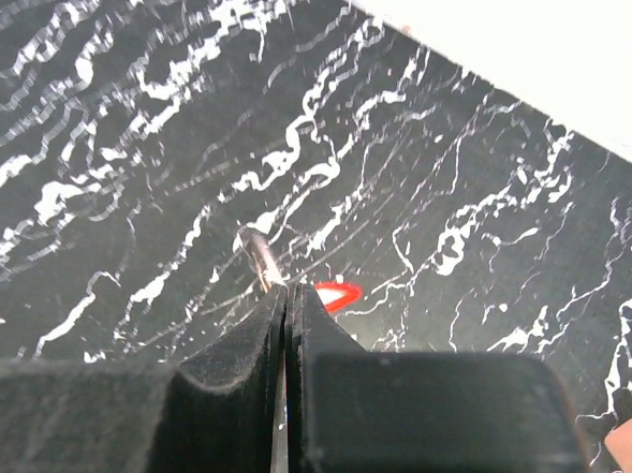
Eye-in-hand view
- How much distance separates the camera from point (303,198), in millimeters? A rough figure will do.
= 372
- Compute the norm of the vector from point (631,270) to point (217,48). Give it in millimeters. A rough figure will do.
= 433
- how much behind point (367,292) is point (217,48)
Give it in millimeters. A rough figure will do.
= 80
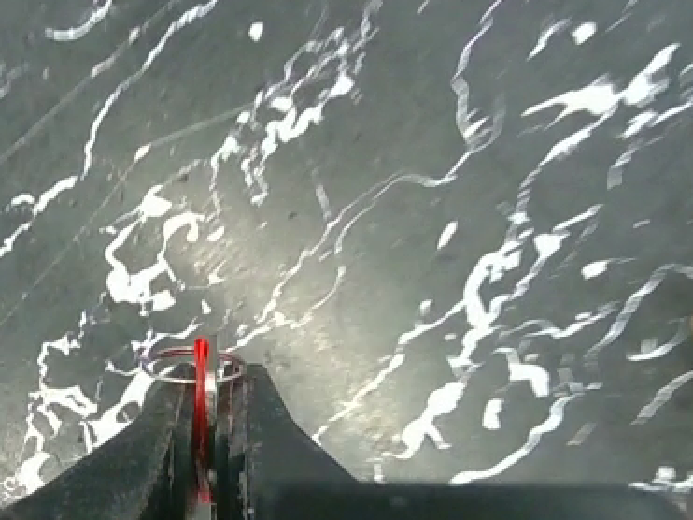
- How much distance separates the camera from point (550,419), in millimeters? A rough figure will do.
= 285
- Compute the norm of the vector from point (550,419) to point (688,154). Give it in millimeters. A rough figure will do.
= 116
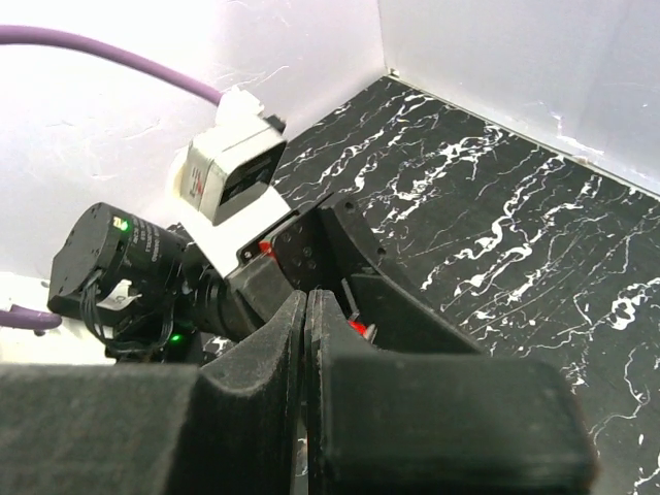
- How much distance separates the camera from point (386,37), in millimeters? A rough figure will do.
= 772
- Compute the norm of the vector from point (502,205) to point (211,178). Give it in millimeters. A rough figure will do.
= 488
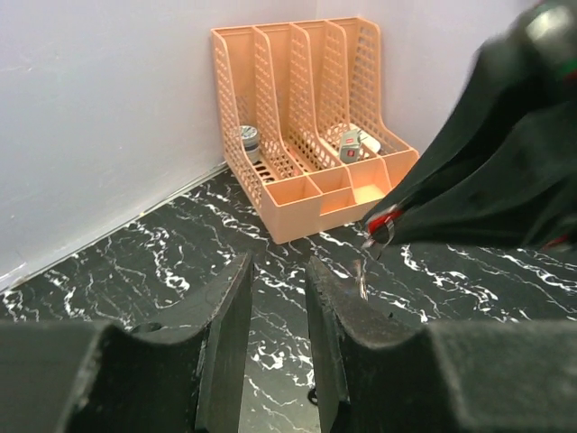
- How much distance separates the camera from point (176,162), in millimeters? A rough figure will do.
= 725
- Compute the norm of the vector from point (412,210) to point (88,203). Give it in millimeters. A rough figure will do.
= 594
